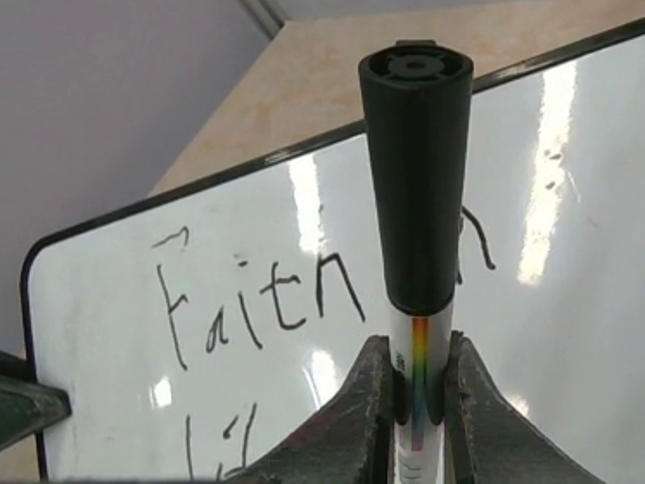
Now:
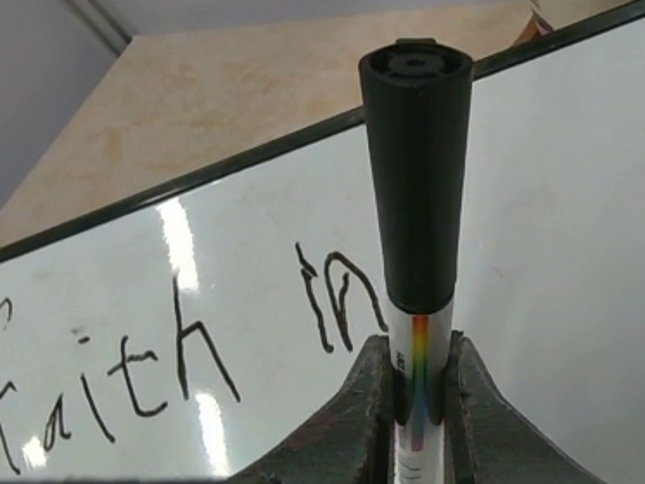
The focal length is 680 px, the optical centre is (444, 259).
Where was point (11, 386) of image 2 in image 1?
[184, 298]
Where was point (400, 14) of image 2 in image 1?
[531, 3]
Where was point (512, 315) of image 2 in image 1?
[602, 261]
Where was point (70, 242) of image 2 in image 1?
[238, 183]
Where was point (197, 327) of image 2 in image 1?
[334, 258]
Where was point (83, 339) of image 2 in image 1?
[242, 263]
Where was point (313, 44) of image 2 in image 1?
[447, 30]
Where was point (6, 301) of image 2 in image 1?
[184, 229]
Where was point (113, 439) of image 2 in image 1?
[260, 347]
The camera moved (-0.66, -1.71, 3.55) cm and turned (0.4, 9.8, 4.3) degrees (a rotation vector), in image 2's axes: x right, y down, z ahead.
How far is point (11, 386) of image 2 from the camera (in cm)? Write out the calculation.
Match in image 1: (184, 298)
Lens distortion: small
Without the rotation = (184, 298) rotated by (-0.4, -9.8, -4.3) degrees = (44, 332)
Shift in y = 332 - 386 = -54 px
Pixels from centre = 332 - 259 = 73 px
Depth = (focal length * move down - pixels from centre * move ahead) / shift = (680 * (-1.71) - 73 * 3.55) / (-54) = (-1162.8 - 259.15) / (-54) = -1421.95 / (-54) = 26.3 cm
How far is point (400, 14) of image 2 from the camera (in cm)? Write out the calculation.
Match in image 1: (531, 3)
Lens distortion: small
Without the rotation = (531, 3) rotated by (-0.4, -9.8, -4.3) degrees = (395, 8)
Shift in y = 8 - 14 = -6 px, too small to triangulate
Depth by eye ≈ 59.2 cm
